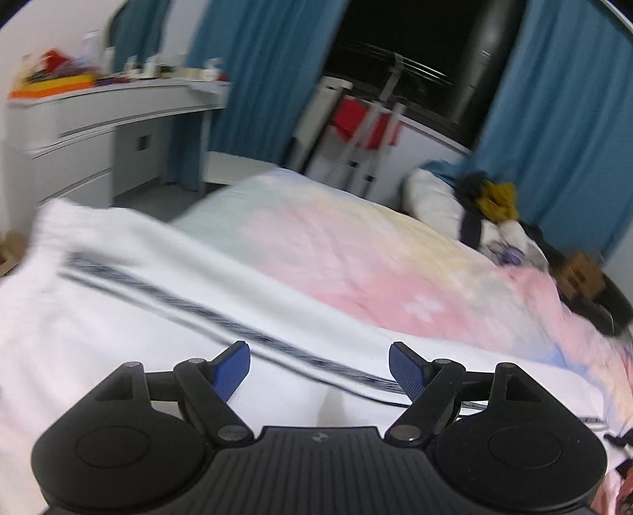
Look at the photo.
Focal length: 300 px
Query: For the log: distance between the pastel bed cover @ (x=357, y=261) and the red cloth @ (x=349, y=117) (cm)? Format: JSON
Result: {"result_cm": 115.6}
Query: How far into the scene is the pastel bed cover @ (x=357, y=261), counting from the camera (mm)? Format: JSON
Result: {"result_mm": 557}
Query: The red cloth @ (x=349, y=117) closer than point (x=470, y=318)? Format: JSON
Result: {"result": false}
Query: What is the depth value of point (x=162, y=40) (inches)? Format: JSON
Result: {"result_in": 45.6}
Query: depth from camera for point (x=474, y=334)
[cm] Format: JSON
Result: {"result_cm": 50.2}
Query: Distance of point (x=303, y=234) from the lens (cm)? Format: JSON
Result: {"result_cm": 55.9}
